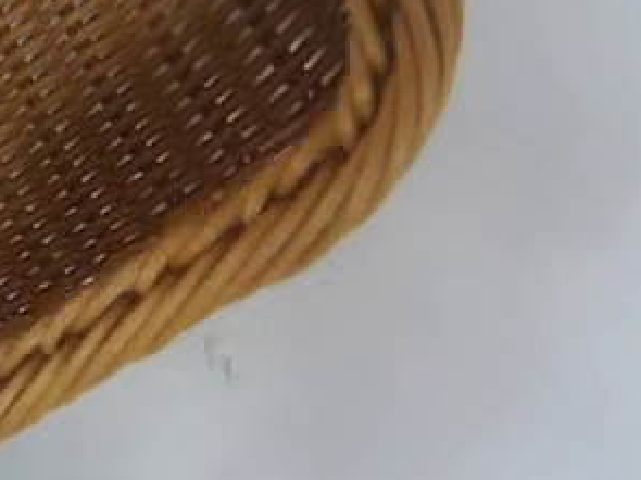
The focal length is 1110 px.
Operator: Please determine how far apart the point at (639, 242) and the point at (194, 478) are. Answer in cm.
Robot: 14.5 centimetres
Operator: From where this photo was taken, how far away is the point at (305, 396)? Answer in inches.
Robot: 12.3 inches
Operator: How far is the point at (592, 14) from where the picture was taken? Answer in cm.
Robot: 27.7 centimetres
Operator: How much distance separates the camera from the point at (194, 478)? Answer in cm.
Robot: 33.1 centimetres
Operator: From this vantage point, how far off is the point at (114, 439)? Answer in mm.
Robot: 345 millimetres
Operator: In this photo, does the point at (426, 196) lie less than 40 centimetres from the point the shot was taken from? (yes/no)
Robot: yes
